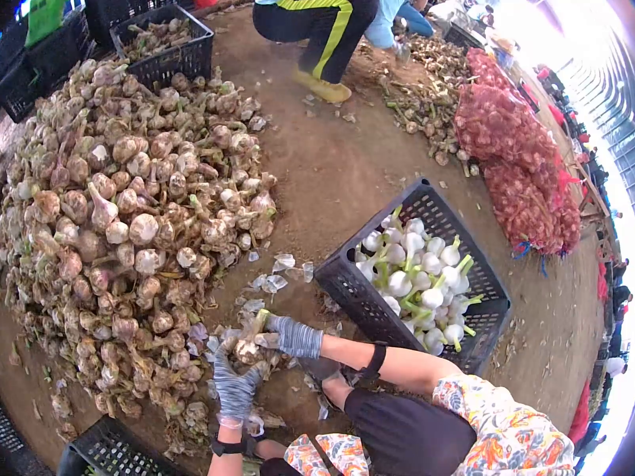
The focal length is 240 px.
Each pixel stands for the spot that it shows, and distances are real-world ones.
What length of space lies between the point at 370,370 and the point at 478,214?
2.769ft

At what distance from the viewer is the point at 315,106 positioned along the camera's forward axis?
0.806 m

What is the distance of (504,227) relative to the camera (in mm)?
866

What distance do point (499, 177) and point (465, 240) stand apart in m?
0.597

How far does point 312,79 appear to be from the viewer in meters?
0.770

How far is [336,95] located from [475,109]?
566 millimetres

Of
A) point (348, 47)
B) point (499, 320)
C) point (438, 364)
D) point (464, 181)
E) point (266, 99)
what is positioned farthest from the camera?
point (464, 181)

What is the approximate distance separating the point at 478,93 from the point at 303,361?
3.784ft

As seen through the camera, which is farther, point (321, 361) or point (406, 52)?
point (406, 52)

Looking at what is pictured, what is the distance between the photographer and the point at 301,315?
0.596m

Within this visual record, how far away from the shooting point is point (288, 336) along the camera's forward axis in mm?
371

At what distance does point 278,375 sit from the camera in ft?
1.757

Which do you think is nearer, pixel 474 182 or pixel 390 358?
pixel 390 358

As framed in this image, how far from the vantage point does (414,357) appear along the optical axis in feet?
1.137

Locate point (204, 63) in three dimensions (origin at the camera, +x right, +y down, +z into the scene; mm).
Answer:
(-410, -650, 656)

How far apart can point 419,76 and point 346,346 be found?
4.728ft

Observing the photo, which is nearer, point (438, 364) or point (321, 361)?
point (438, 364)

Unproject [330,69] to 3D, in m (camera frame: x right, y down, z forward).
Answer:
(0.051, -0.591, 0.704)

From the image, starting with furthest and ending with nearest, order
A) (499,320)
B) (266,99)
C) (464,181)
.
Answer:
(464,181) → (266,99) → (499,320)

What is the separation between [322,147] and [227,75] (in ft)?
1.752

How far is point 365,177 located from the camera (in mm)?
748

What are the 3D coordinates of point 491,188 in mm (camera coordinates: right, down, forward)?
(789, -227, 877)

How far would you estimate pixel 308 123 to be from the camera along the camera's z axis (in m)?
0.756
